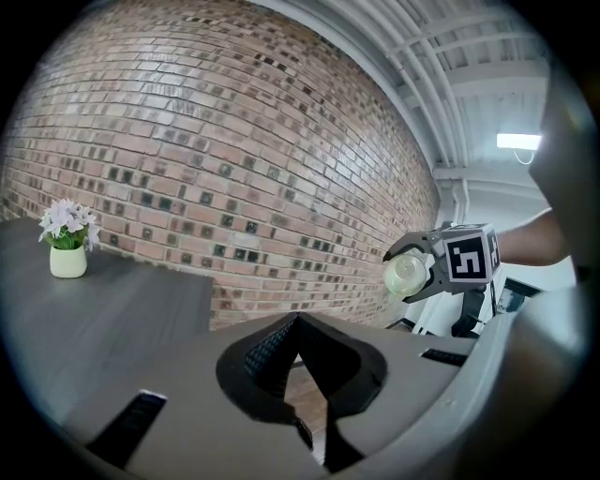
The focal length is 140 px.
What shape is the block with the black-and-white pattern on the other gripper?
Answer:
It is shaped like a cube.
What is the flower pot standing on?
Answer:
A dark grey tabletop
How far off is the spot at [373, 127] from the brick wall @ [234, 141]? A rough figure will do. Answer in a sentence.
Answer:
I get 92 centimetres.
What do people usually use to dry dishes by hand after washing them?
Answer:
A dish towel
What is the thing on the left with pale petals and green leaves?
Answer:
It is a small potted plant with flowers.
